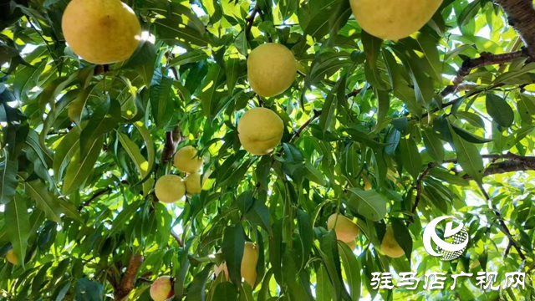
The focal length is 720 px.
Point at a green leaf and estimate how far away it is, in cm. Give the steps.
Position in the image: (17, 227)
Endpoints: (16, 196), (22, 266)
Size in pixels = √((22 - 16)² + (266 - 196)²) = 70 px
Physical size ≈ 10.9 cm
Depth = focal length · physical size / size in pixels = 720 · 10.9 / 70 = 112.1 cm
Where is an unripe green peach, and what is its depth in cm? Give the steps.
Position in the image: (271, 69)
Endpoints: (265, 96), (277, 44)
Size in pixels = √((277 - 265)² + (96 - 44)²) = 53 px
Physical size ≈ 7.4 cm
Depth = focal length · physical size / size in pixels = 720 · 7.4 / 53 = 100.5 cm
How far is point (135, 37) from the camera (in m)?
0.869
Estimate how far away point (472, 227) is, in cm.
149.4
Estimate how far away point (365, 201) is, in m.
1.107
